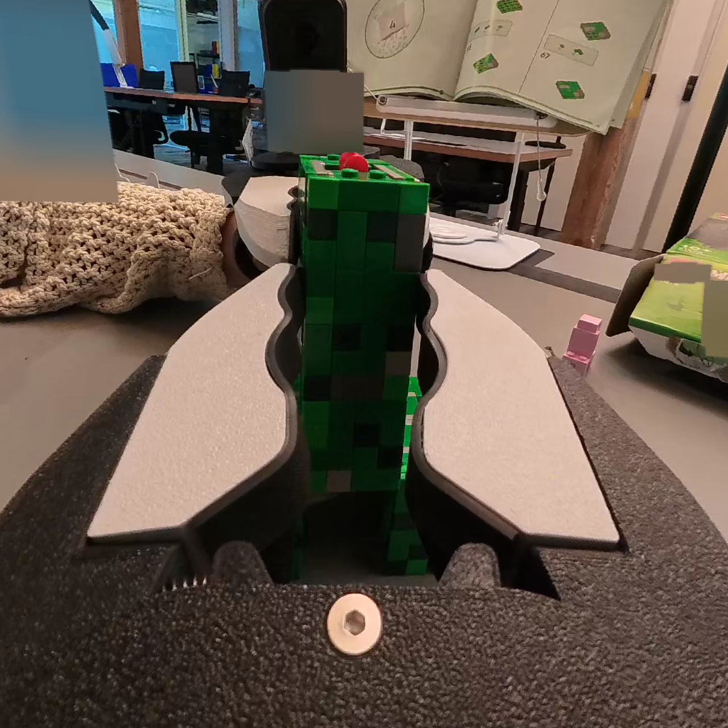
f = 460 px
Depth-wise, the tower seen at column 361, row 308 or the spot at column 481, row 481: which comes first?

the spot at column 481, row 481

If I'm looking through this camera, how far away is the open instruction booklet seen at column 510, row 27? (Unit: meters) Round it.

0.45 m

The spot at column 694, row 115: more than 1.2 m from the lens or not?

yes

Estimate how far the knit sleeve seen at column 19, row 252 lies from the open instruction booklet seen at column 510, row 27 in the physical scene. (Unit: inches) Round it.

20 in

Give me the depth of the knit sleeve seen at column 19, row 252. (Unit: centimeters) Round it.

34 cm

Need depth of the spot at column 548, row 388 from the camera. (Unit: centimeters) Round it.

9 cm

